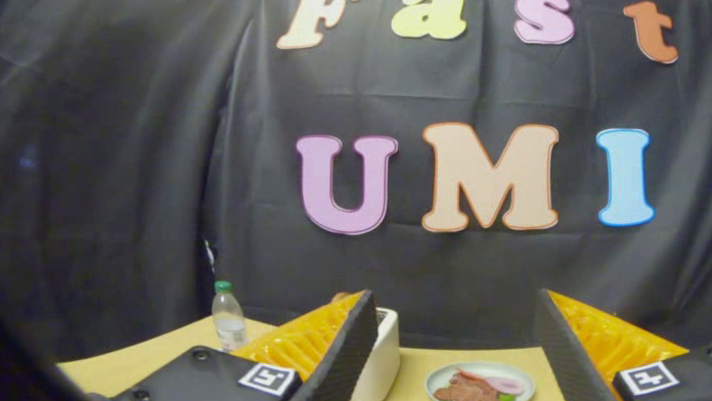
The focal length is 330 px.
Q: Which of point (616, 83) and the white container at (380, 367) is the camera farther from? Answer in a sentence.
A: Comparing point (616, 83) with the white container at (380, 367), the object at greater depth is point (616, 83).
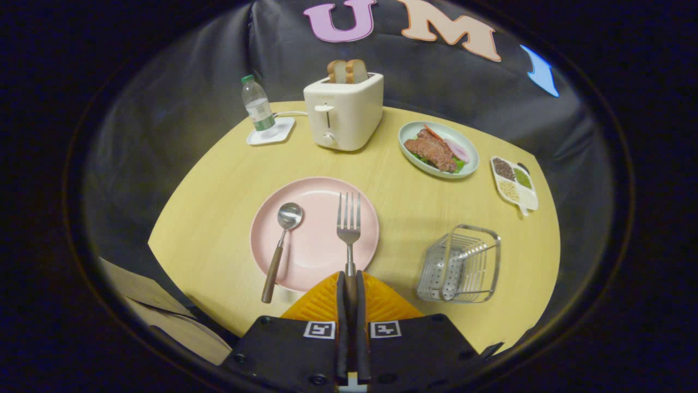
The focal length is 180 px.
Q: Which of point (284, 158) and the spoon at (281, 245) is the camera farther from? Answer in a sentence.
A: Comparing point (284, 158) with the spoon at (281, 245), the object at greater depth is point (284, 158).
